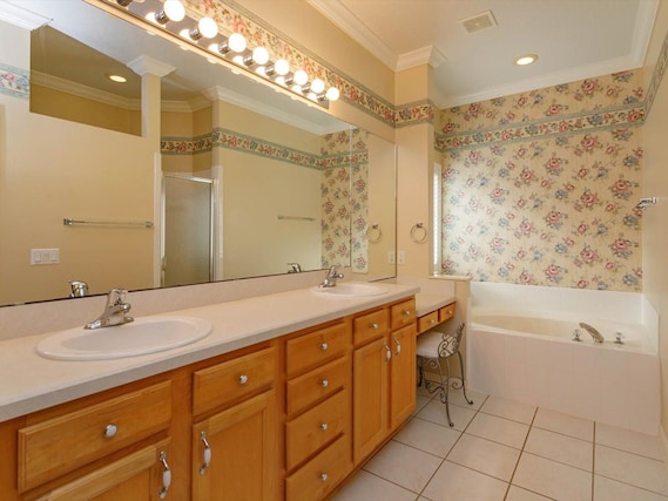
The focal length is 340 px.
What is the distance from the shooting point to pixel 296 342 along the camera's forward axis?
127cm

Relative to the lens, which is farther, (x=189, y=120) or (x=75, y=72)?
(x=189, y=120)

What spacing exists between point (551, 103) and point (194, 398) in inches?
137

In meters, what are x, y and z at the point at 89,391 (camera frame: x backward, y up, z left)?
(-0.76, -0.30, 0.53)

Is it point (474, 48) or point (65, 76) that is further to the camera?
point (474, 48)

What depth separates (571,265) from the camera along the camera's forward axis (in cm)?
289

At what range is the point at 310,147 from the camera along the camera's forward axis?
7.27 feet

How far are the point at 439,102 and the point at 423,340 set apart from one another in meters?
2.37

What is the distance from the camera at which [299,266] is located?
2.11m

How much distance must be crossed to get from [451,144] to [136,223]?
303 centimetres

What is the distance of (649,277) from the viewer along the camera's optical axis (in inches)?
92.4

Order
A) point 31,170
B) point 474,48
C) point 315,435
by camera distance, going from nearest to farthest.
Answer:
point 31,170, point 315,435, point 474,48

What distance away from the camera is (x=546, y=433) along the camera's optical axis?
204cm

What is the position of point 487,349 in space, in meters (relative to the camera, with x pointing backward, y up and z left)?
(-2.57, -0.75, -1.17)

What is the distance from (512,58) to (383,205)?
60.5 inches

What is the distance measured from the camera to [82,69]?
123 centimetres

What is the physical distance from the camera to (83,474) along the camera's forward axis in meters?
0.77

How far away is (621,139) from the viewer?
2.67 metres

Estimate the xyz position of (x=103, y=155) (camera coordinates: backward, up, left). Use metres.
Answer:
(-1.26, 0.34, 0.83)

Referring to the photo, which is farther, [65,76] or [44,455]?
[65,76]

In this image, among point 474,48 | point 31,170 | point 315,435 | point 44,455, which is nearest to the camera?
point 44,455

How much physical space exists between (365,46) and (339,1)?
1.46 feet

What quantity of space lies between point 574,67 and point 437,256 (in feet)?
6.42
